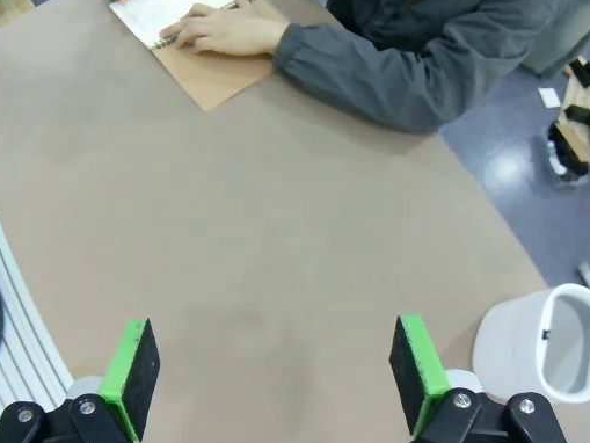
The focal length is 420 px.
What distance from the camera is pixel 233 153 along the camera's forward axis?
54.0 cm

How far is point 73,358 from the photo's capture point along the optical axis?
0.431 meters

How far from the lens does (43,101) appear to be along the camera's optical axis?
0.523 m

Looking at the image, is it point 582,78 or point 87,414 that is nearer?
point 87,414

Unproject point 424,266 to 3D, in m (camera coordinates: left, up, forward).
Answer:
(-0.169, -0.059, 0.531)

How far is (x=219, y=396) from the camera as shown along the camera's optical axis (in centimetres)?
44.7

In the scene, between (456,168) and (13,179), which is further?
(456,168)

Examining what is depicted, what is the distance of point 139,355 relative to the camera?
0.379ft

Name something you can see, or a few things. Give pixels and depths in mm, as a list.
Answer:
- notebook (172,0): 604 mm

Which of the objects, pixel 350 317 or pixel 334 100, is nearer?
pixel 350 317

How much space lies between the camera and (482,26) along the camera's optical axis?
0.501m

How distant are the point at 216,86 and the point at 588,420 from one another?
76.7 cm

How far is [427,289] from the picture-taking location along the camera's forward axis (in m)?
0.521

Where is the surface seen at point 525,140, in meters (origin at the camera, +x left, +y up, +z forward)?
(-1.100, 0.374, 1.776)

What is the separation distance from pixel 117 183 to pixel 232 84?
0.212 m

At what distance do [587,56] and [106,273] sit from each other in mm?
2932

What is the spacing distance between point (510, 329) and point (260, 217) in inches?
13.08

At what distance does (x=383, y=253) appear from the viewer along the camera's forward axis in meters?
0.528
